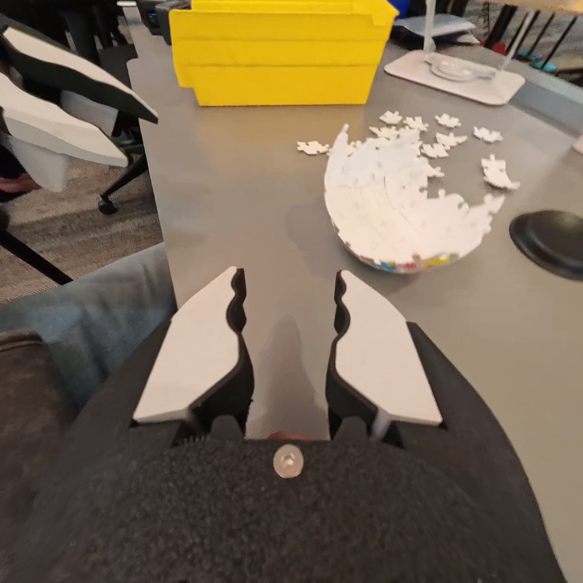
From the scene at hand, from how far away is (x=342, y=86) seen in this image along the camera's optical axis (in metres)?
0.372

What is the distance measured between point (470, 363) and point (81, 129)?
11.92 inches

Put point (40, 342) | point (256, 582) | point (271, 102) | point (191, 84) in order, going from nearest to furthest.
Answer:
point (256, 582)
point (40, 342)
point (191, 84)
point (271, 102)

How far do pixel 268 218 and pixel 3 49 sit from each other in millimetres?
212

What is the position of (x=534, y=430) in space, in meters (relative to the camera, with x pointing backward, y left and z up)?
(-0.159, -0.158, -0.090)

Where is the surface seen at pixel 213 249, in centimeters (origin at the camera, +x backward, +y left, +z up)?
(-23.2, 7.4, 4.0)

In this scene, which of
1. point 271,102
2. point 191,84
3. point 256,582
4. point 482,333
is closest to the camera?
point 256,582

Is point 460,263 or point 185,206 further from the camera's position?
point 185,206

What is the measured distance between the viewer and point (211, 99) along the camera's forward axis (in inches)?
14.63

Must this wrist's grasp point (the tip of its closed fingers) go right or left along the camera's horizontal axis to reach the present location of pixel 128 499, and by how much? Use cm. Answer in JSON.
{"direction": "left", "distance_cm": 2.8}

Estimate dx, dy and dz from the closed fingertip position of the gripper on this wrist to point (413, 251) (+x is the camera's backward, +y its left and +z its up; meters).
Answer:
(-0.064, -0.104, 0.024)

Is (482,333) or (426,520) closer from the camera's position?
(426,520)

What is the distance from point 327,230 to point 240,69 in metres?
0.287

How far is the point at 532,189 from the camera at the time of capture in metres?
0.292

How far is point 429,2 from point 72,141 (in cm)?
56.0

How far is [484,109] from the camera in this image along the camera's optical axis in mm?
399

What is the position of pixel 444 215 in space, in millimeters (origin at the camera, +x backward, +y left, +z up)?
(-215, -134, 67)

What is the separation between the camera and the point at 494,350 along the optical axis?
0.187m

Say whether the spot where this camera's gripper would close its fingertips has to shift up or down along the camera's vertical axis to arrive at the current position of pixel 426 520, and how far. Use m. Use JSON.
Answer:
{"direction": "down", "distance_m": 0.050}

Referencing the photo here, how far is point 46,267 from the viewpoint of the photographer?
57.3cm

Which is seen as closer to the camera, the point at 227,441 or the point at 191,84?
the point at 227,441

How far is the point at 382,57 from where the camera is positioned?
515 millimetres

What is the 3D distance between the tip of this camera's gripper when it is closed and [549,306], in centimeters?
23.0

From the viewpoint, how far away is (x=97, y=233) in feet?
3.747

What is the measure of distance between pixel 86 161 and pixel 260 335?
6.194ft

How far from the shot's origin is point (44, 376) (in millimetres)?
200

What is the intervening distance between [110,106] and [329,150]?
0.774 ft
